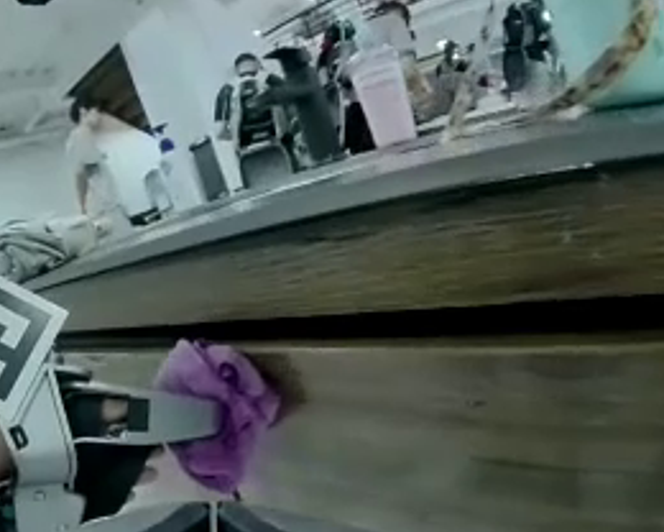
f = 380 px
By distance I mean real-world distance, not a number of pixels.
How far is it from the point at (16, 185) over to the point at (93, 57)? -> 2.1 m
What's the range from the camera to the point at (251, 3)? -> 3.2 m
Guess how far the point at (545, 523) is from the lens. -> 0.2 m
